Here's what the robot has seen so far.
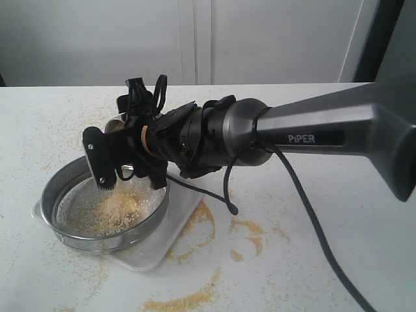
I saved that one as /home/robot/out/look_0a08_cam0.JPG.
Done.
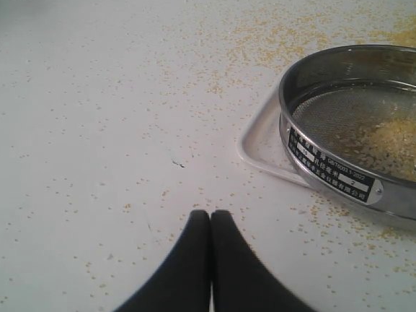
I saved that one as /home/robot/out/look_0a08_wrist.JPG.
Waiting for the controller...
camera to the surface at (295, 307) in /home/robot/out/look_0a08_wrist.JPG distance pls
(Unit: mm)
68
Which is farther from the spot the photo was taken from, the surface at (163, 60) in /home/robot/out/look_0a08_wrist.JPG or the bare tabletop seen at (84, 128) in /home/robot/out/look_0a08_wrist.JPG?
surface at (163, 60) in /home/robot/out/look_0a08_wrist.JPG
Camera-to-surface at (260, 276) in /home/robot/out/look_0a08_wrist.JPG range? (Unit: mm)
79
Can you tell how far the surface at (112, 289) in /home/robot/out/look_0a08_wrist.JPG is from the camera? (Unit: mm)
246
